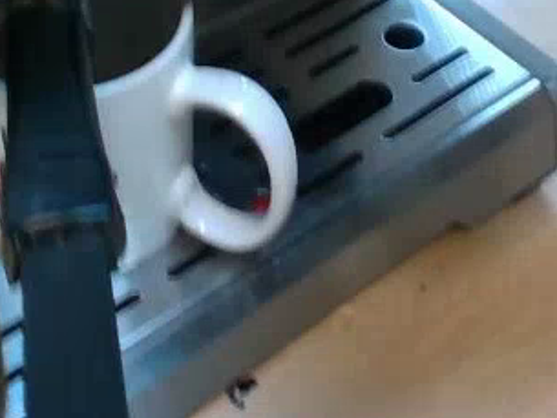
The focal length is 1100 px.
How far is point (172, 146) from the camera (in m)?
0.38
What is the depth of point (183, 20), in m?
0.36
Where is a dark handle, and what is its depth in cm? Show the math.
Position in the image: (63, 225)
Edges: (4, 232), (120, 219)
Size in pixels = sqrt((120 - 4)**2 + (232 - 219)**2) = 117 px
Real size ~ 2.5 cm
Depth = focal length * real size / size in pixels = 1100 * 2.5 / 117 = 23.5 cm
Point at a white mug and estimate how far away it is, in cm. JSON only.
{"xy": [148, 101], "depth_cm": 34.9}
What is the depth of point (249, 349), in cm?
41.3
